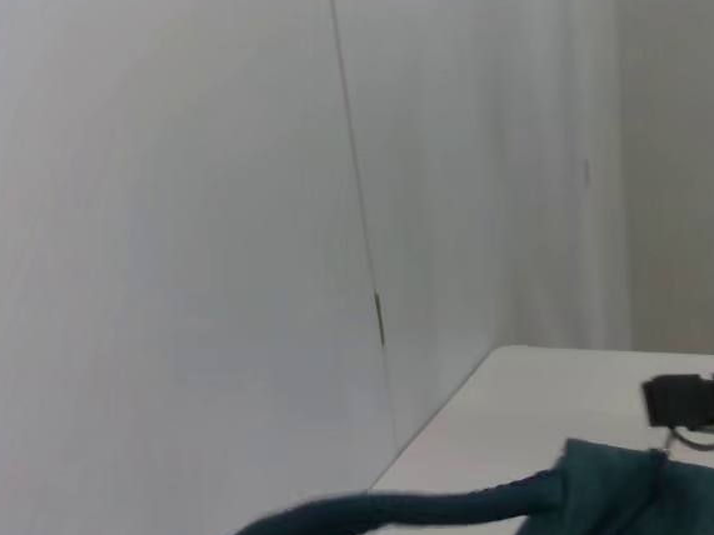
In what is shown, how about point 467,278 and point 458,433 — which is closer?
point 458,433

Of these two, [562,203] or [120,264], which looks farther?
[562,203]

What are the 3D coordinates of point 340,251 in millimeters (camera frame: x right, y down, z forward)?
(-12, -12, 565)

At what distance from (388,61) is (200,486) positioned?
1.229ft

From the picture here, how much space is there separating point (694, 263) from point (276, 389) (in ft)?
4.325

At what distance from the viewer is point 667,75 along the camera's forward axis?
1511 millimetres

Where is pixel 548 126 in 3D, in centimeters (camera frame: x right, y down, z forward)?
(26.4, -19.4, 105.6)

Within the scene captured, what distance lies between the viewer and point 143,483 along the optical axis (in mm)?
393

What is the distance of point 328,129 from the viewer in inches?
21.62

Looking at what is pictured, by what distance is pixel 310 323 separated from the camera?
529mm

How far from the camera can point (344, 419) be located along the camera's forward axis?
57.1 cm

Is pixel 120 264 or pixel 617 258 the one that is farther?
pixel 617 258

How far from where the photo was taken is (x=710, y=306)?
1.583 meters

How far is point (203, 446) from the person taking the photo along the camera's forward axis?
433 millimetres

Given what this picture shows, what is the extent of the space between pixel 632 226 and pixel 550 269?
2.091 feet

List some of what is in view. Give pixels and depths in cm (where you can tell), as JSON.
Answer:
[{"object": "handle", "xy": [380, 518]}, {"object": "ring", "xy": [693, 439]}, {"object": "pale panelled wall", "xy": [218, 219], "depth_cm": 44.4}]

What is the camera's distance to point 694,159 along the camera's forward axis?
5.004ft

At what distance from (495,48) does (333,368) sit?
0.479 meters
